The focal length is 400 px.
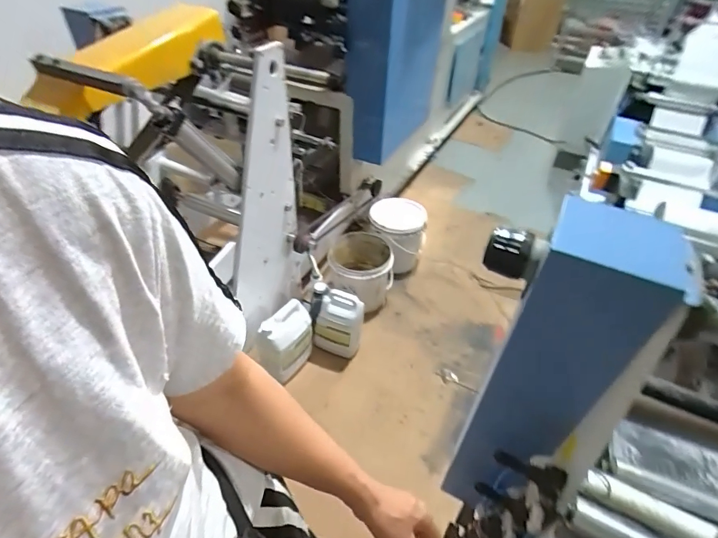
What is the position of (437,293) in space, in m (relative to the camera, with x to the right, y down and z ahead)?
(0.393, 0.122, 1.996)

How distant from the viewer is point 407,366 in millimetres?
1584

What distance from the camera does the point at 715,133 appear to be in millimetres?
2100

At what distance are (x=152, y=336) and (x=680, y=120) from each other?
274.4 cm

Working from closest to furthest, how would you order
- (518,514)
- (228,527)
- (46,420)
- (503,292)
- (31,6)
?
(46,420)
(228,527)
(518,514)
(31,6)
(503,292)

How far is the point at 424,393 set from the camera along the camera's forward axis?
4.863 ft

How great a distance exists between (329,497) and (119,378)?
1.13 metres

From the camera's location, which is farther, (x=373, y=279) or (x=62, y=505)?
(x=373, y=279)

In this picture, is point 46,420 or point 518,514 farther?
point 518,514

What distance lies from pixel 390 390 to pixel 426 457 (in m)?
0.27

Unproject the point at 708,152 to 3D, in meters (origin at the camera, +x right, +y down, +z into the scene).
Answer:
(1.615, -0.538, 1.851)

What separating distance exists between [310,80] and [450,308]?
122.1 centimetres

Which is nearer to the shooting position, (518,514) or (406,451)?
(518,514)

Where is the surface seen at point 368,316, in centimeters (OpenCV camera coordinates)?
(4.5, 21.2, 179.4)

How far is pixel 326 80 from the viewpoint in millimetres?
1755

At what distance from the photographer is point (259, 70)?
3.590ft

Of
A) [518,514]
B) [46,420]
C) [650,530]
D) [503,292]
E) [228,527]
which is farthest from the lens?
[503,292]

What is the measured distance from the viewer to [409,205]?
187.3 cm

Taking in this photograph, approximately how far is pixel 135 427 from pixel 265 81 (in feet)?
3.78

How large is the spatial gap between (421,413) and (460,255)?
887 millimetres

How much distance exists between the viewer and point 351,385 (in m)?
1.49

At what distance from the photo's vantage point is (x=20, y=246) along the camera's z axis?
0.14 m

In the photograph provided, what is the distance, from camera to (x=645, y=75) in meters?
2.17
